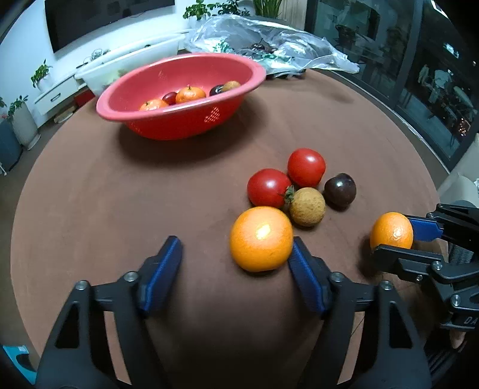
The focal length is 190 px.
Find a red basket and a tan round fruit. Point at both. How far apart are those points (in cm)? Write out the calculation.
Red basket: at (180, 120), depth ~ 15.8 cm
Tan round fruit: at (307, 206), depth ~ 13.1 cm
Difference across the image ~ 13.1 cm
Depth difference = 15.8 - 13.1 = 2.7 cm
Distance = sqrt(difference across the image**2 + depth difference**2) = sqrt(13.1**2 + 2.7**2) = 13.4 cm
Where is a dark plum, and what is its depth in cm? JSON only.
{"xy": [340, 189], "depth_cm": 14.2}
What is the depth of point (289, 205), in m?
0.144
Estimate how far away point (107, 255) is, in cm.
13.0
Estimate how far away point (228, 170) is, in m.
0.188
